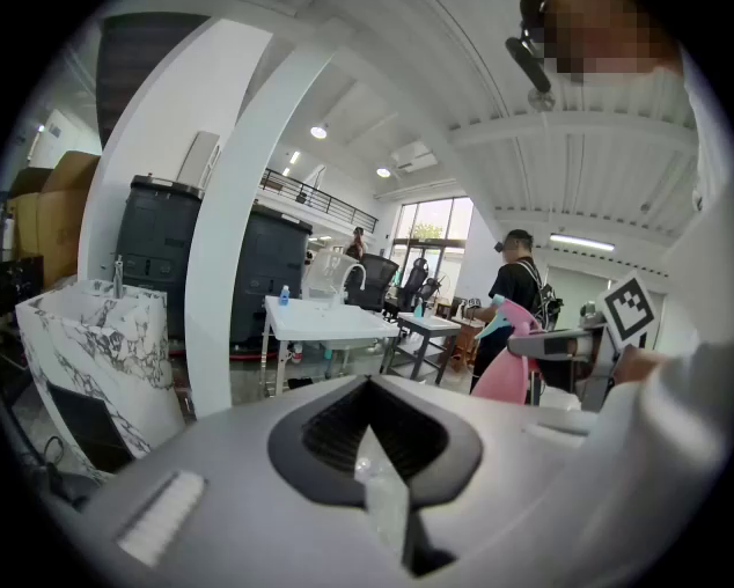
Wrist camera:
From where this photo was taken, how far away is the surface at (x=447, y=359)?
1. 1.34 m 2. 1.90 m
2
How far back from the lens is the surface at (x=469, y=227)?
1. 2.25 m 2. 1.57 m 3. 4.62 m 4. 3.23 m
3
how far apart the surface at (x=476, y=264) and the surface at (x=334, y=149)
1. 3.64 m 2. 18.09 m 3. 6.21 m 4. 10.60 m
3
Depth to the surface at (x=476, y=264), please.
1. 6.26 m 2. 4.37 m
2
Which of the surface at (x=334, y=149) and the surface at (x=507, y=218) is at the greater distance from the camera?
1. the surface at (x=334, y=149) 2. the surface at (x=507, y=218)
1
